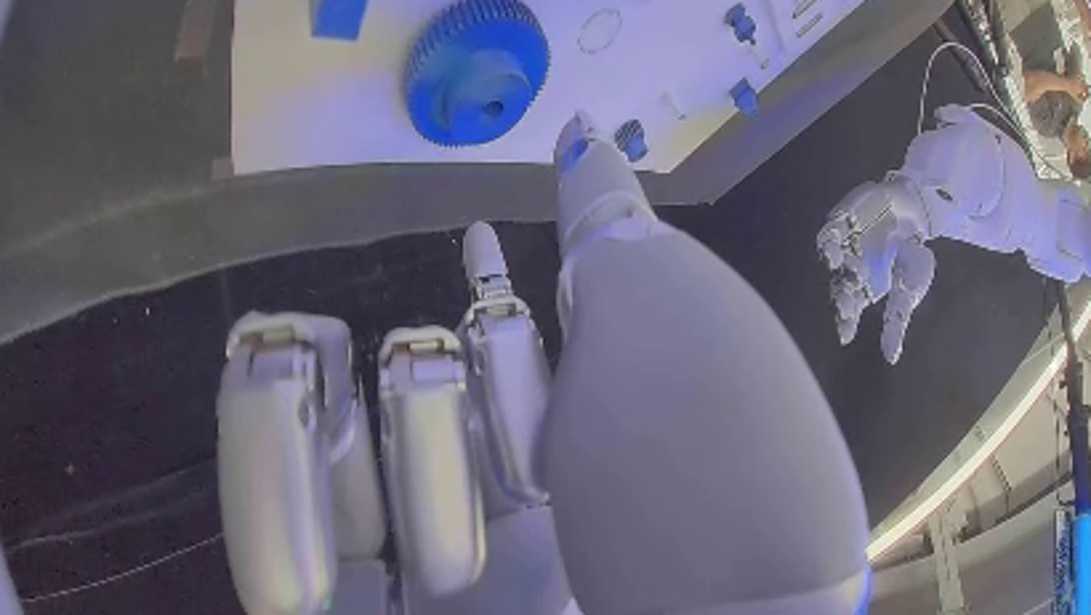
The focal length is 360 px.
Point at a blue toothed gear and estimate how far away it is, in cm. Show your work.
Pixel: (480, 62)
Opposite edges: (428, 139), (520, 1)
Apparent size = √((520 − 428)² + (139 − 1)²) = 166 px
Actual size ≈ 5.6 cm
Depth = focal length × actual size ÷ apparent size = 360 × 5.6 ÷ 166 = 12.1 cm
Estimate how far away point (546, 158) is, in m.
0.237
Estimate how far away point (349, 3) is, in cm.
6.2
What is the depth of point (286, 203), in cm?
12.8
